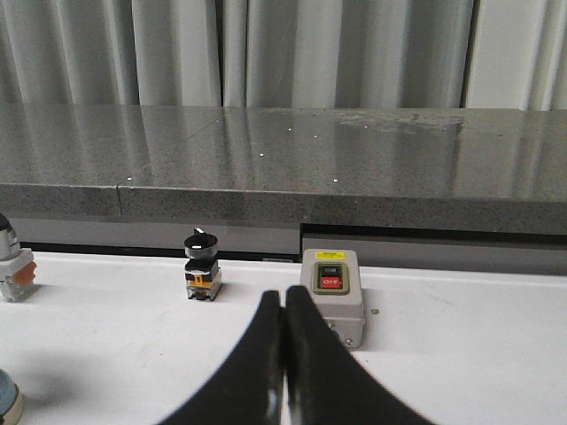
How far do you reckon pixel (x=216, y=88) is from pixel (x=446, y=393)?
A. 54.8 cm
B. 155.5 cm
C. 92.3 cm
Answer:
C. 92.3 cm
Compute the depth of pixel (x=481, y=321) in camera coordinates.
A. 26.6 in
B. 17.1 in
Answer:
B. 17.1 in
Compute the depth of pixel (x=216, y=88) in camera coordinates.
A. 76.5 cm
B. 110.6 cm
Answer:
B. 110.6 cm
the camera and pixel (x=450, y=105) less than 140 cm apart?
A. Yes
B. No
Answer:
A. Yes
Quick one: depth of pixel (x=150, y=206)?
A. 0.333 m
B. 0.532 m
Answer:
B. 0.532 m
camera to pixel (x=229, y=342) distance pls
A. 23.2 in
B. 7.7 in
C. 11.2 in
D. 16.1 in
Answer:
D. 16.1 in
